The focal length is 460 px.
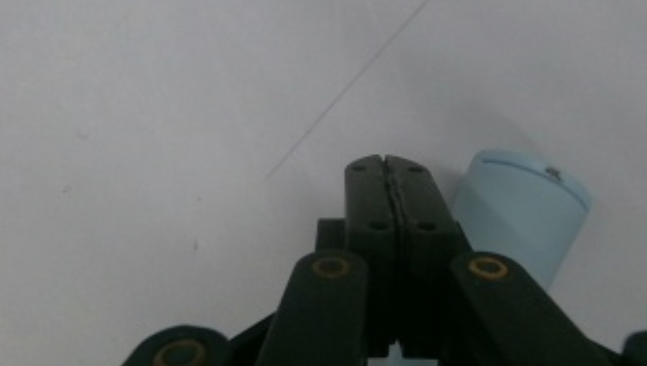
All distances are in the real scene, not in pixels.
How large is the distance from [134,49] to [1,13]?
46mm

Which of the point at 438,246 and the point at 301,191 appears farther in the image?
the point at 301,191

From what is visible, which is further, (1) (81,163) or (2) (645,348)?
(1) (81,163)

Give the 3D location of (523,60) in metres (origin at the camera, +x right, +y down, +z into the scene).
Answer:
(0.059, -0.036, 0.132)

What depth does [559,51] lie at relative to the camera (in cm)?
13.1

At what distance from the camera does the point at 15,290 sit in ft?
0.462

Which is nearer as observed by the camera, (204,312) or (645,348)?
(645,348)

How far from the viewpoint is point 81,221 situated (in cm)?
14.1

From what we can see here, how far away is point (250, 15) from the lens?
142 millimetres

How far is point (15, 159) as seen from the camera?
145mm

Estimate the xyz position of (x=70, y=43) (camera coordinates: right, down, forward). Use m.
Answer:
(-0.079, -0.044, 0.147)

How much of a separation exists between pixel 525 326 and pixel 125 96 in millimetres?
129

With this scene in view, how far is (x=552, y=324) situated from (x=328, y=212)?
8.0 centimetres

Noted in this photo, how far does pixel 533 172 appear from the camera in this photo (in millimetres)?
102

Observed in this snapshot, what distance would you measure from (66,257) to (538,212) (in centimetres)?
13.2

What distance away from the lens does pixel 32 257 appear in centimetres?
14.1

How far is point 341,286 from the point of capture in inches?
2.74

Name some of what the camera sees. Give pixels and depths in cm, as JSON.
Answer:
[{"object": "smooth pale-blue cylindrical bottle", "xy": [521, 208], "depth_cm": 10.3}]
